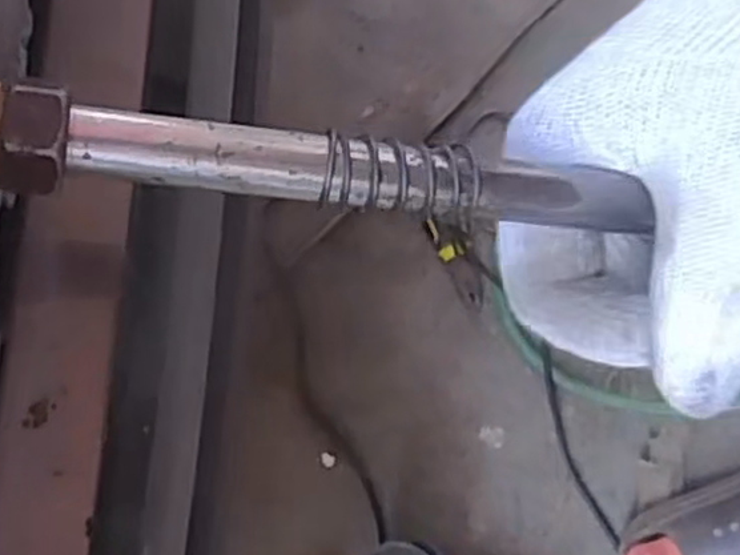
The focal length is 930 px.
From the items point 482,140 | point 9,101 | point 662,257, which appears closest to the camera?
point 9,101

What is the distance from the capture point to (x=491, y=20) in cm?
114.1

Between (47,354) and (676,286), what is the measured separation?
0.19m

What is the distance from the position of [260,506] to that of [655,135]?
90.0 centimetres

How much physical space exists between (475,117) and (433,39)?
0.366 ft

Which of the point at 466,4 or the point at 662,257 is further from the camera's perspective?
the point at 466,4

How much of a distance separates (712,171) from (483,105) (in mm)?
953

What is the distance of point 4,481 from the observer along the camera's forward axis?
0.28 meters

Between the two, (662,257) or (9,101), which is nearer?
(9,101)

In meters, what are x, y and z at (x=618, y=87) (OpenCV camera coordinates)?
(0.061, -0.047, 0.226)

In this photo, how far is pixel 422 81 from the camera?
1133 millimetres

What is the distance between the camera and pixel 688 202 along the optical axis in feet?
0.69

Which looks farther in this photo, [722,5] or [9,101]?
[722,5]

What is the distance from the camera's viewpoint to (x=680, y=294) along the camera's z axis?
0.21 m

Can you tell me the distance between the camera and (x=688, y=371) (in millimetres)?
212

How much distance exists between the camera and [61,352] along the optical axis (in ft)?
0.95

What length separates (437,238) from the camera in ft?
3.58

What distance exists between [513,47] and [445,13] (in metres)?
0.09

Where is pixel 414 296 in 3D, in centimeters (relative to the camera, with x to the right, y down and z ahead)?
(5.2, 1.9, 108.5)

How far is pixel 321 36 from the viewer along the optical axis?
1.14m

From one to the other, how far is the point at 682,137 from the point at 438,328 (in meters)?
0.88

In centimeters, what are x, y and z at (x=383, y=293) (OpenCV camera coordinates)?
(1.6, 1.6, 107.6)

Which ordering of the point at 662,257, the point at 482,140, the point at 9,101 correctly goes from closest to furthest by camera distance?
the point at 9,101, the point at 662,257, the point at 482,140
